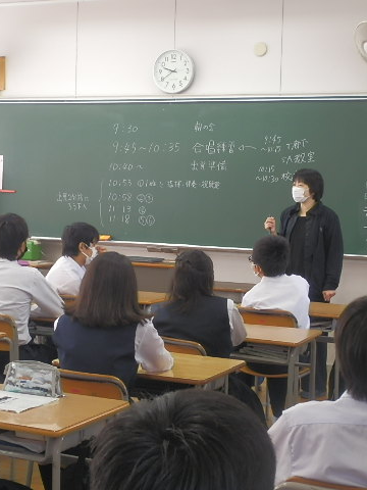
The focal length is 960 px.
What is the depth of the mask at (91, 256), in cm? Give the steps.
Endpoints: (97, 250), (85, 264)
Real span ≈ 10.8 cm
Span in pixels = √((97 − 85)² + (264 − 250)²) = 18 px
Distance = focal length × real span ÷ span in pixels = 960 × 10.8 ÷ 18 = 576.0 cm
